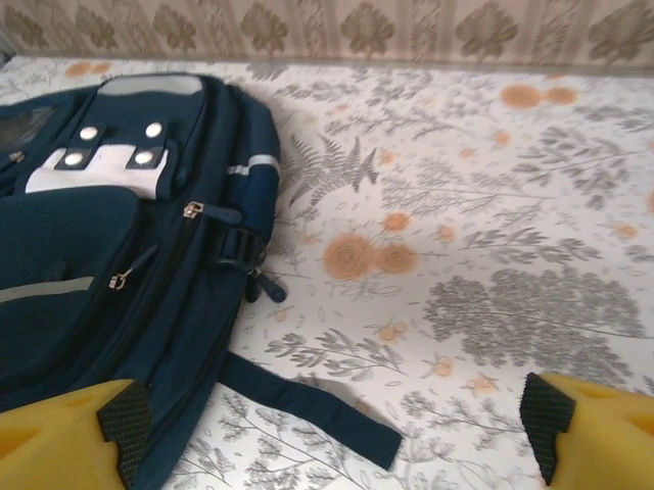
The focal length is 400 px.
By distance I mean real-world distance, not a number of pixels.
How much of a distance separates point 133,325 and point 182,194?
4.48 inches

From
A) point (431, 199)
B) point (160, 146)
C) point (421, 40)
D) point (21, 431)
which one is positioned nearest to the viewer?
point (21, 431)

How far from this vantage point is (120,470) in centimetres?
8.3

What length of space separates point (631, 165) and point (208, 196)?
37.7cm

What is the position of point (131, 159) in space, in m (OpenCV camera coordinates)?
(-0.162, -0.069, 0.323)

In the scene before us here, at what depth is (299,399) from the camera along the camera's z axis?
28.9 centimetres

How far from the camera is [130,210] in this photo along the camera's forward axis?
0.895 feet

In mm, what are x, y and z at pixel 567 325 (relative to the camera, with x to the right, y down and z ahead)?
(178, 60, 296)

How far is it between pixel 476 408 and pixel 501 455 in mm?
31

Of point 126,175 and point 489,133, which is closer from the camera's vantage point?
point 126,175

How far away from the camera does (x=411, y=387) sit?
0.947ft

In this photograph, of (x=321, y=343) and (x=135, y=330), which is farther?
(x=321, y=343)

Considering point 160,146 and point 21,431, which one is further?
point 160,146

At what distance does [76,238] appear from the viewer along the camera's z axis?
0.267m

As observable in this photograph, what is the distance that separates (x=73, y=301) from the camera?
0.225 metres

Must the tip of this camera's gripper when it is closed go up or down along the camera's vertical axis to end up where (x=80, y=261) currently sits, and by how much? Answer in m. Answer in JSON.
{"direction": "up", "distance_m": 0.024}

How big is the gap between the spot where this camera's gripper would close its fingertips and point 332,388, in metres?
0.216

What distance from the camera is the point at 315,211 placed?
0.386 meters

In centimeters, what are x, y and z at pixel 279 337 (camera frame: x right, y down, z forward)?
(-4.1, 7.5, 32.4)

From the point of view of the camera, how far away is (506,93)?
436mm

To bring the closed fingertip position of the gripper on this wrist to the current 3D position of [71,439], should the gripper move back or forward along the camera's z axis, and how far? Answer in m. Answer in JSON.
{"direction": "back", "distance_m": 0.025}

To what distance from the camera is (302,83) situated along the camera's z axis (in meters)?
0.496

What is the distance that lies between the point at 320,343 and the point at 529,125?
0.306 meters

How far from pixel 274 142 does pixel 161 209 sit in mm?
126

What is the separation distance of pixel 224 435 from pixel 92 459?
0.239m

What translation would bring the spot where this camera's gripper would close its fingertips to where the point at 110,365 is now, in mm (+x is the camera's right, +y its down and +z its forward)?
(-125, 33, 129)

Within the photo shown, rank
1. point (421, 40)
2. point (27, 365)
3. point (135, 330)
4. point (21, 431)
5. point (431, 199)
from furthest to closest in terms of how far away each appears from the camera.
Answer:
point (421, 40), point (431, 199), point (135, 330), point (27, 365), point (21, 431)
